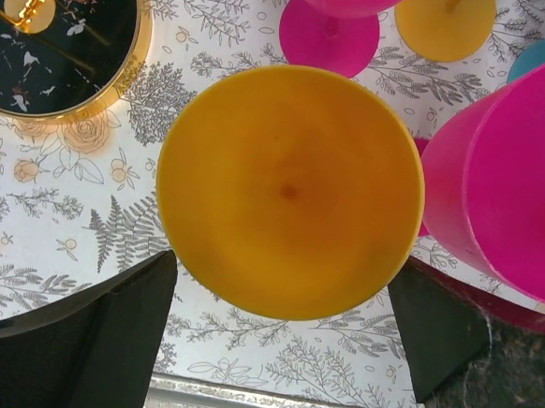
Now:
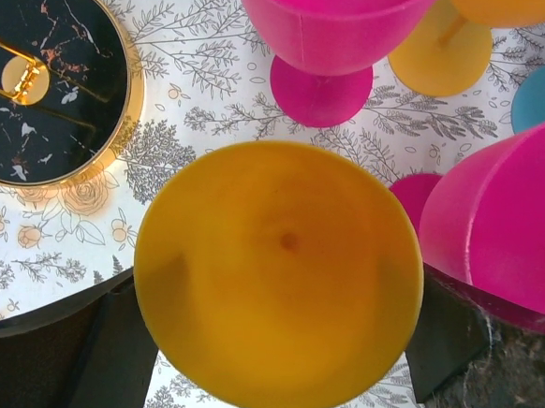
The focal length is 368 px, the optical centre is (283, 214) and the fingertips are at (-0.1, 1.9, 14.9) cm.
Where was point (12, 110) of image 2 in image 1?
[15, 38]
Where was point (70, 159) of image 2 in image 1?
[73, 93]
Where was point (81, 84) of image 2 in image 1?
[88, 17]
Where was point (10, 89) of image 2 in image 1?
[14, 14]
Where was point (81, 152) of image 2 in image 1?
[84, 87]
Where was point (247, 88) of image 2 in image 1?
[256, 37]
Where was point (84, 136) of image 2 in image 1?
[89, 70]
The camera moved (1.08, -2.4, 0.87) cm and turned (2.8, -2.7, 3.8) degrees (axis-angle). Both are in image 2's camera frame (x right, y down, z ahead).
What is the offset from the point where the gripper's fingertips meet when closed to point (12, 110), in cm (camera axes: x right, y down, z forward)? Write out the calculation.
Same point in image 1: (15, 38)
Lens distortion: small
Corrected for the turn = (15, 38) rotated by (-2.8, 2.7, -3.8) degrees = (36, 81)
Disparity in y = 81 - 110 = -29 px
Pixels from centre = 81 - 214 = -133 px
Depth = (focal length * move down - pixels from centre * move ahead) / disparity = (368 * (-2.4) - (-133) * 0.87) / (-29) = (-883.2 - (-115.71)) / (-29) = -767.49 / (-29) = 26.5 cm
Right of the camera ≈ -19.8 cm
Down from the camera ≈ -7.6 cm
From the fingertips = (right, down, depth) - fingertips = (-19.8, -7.6, 26.5) - (-0.1, 1.9, 14.9) = (-19.7, -9.5, 11.6) cm
Between the fingers? no
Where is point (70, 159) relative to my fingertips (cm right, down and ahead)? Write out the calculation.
Same point in image 1: (73, 93)
Lens distortion: small
Corrected for the turn = (73, 93) rotated by (-2.8, 2.7, -3.8) degrees = (91, 128)
Disparity in y = 128 - 159 = -31 px
Pixels from centre = 128 - 214 = -86 px
Depth = (focal length * move down - pixels from centre * move ahead) / disparity = (368 * (-2.4) - (-86) * 0.87) / (-31) = (-883.2 - (-74.82)) / (-31) = -808.38 / (-31) = 26.1 cm
Right of the camera ≈ -15.3 cm
Down from the camera ≈ -4.0 cm
From the fingertips = (right, down, depth) - fingertips = (-15.3, -4.0, 26.1) - (-0.1, 1.9, 14.9) = (-15.2, -5.9, 11.2) cm
Between the fingers? no
